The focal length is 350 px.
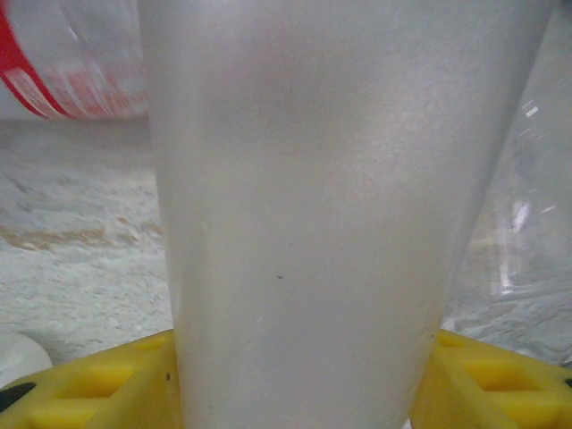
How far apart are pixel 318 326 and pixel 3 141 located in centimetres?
18.4

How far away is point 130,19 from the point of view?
114 mm

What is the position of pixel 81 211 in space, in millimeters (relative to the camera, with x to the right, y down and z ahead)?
(-105, -2, 175)

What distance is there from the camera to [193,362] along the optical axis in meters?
0.072

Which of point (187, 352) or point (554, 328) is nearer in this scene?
point (187, 352)

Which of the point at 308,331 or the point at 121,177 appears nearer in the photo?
the point at 308,331

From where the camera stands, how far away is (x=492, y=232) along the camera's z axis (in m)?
0.191

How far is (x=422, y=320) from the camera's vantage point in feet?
0.223

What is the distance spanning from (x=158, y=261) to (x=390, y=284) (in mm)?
149

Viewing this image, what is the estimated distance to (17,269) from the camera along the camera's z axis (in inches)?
7.05

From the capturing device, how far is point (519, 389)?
67 mm

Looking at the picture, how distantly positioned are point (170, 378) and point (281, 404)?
26 mm

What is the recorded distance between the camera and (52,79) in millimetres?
127

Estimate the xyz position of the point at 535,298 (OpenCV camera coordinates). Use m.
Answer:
(0.142, 0.049, 0.201)

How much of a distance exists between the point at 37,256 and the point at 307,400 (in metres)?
0.174

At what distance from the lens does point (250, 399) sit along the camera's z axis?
0.068 metres

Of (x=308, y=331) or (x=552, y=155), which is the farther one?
(x=552, y=155)

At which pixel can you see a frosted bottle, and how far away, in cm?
(321, 223), 5.8 cm
